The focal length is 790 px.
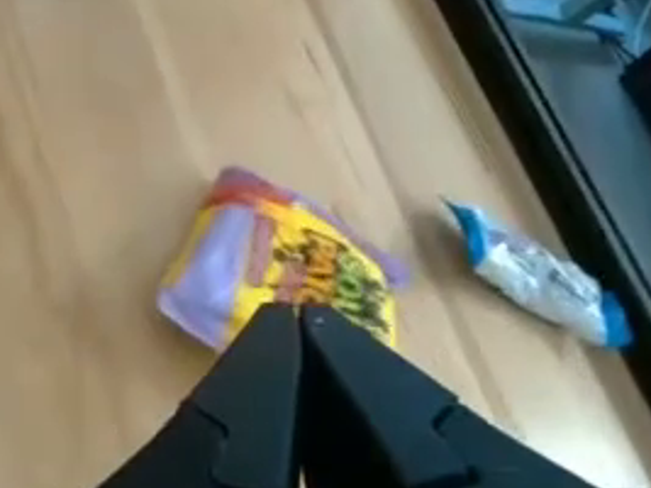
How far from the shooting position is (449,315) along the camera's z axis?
0.298 metres

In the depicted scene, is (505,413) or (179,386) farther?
(505,413)

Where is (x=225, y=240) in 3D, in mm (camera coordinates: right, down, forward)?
(-29, -1, 223)

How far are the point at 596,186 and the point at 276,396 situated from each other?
327 mm

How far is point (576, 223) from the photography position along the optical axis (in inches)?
14.54

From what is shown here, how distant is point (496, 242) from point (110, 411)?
0.167 m

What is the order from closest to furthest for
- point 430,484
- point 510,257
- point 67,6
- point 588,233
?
1. point 430,484
2. point 67,6
3. point 510,257
4. point 588,233

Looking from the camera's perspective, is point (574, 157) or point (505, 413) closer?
point (505, 413)

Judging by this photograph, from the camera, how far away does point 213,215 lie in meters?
0.230

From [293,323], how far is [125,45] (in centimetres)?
18.9

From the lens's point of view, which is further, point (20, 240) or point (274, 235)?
point (274, 235)

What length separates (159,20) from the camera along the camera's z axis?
274mm

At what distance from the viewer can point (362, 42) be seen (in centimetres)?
34.8

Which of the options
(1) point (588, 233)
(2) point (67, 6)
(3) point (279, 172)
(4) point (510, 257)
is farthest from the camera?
(1) point (588, 233)

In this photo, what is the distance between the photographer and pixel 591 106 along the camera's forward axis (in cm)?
257.0

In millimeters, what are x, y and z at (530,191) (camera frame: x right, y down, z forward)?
(92, -24, 374)

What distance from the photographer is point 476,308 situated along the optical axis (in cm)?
30.9

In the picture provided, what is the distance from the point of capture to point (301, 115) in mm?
298

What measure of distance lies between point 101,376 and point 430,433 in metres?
0.146

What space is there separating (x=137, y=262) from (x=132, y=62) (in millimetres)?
75

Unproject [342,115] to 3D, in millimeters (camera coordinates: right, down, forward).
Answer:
(6, -51, 314)

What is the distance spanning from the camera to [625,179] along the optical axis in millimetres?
2463

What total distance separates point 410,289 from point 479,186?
8.1 centimetres
